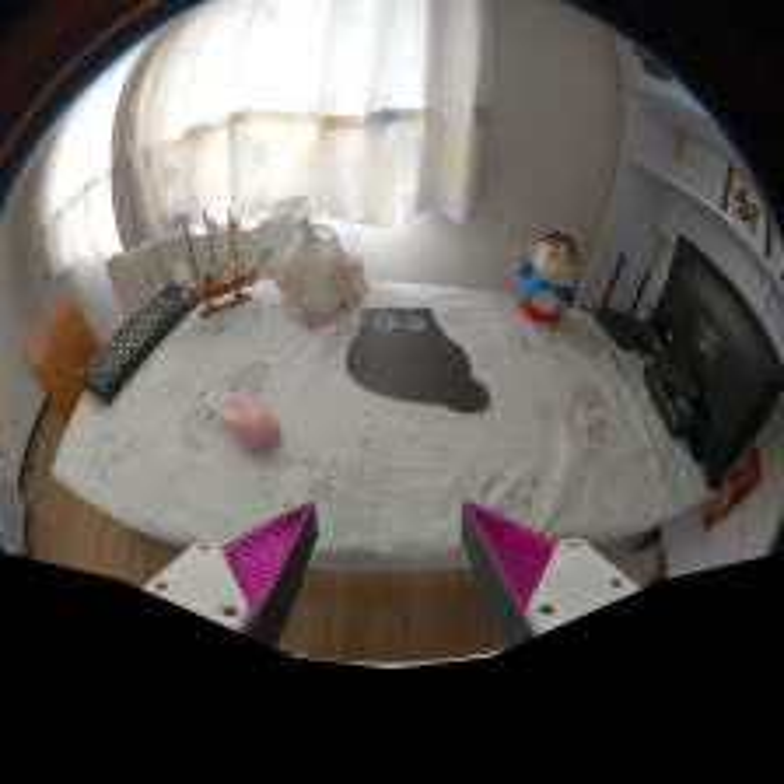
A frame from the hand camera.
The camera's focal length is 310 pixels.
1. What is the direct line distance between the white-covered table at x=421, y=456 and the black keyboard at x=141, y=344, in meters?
~0.576 meters
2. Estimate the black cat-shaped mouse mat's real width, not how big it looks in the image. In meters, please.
About 0.216 meters across.
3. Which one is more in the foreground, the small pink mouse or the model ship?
The closer one is the small pink mouse.
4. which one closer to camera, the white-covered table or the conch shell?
The white-covered table is closer.
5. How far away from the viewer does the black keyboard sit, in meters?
0.452 meters from the camera.
